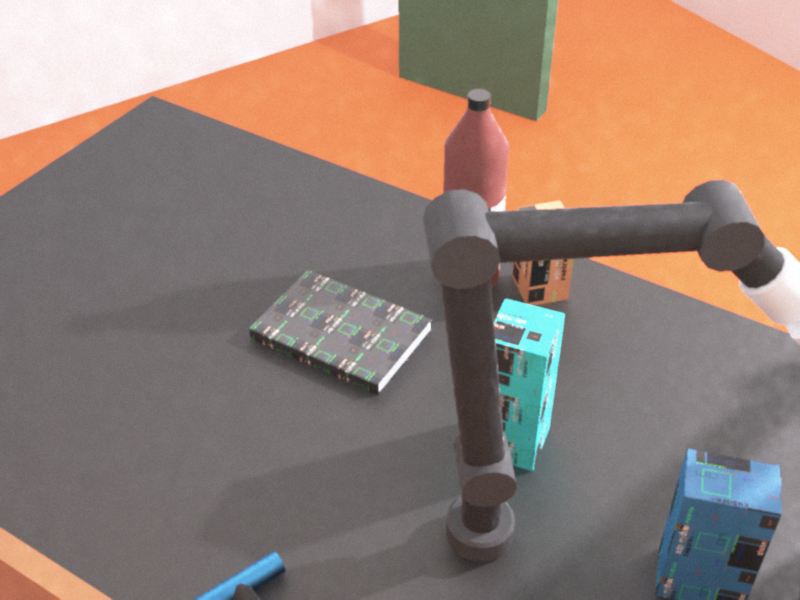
Q: As seen in the photo, which lies farther from the camera: the box at x=527, y=375 or the book at x=341, y=331?
A: The book is more distant.
Q: How far away does point x=537, y=207 sit from the point where this was shot?
A: About 1.47 metres.
Q: For my depth test, please say which of point x=262, y=58 and point x=315, y=303 is the farther object.
A: Point x=262, y=58 is further.
Q: which one closer to camera, point x=272, y=55 or point x=521, y=422?
A: Point x=521, y=422.
Q: What's the distance to point x=661, y=115 from the camera position?
A: That's 3.55 metres.
Q: What's the distance to point x=515, y=383 from the camera position?
A: The camera is 1.20 metres from point x=515, y=383.
